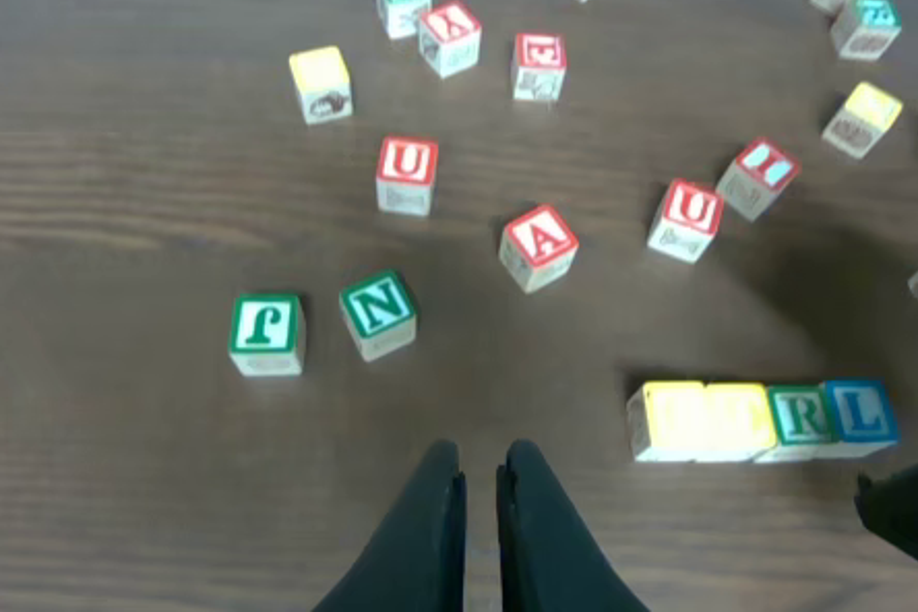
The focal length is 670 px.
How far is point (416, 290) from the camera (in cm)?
36.2
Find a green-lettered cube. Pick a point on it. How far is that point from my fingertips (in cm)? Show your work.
Where the fingertips would meet: pixel (468, 478), depth ≈ 9.5 cm
Green-lettered cube: pixel (799, 408), depth ≈ 31.5 cm
Ahead = object depth − fingertip depth = 31.5 − 9.5 = 22.0 cm
Right of the fingertips ≈ 15.3 cm
Down from the fingertips ≈ 4.5 cm
Total distance = √(ahead² + right² + down²) = √(22.0² + 15.3² + 4.5²) = 27.2 cm
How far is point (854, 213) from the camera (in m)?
0.413
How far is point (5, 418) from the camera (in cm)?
31.1
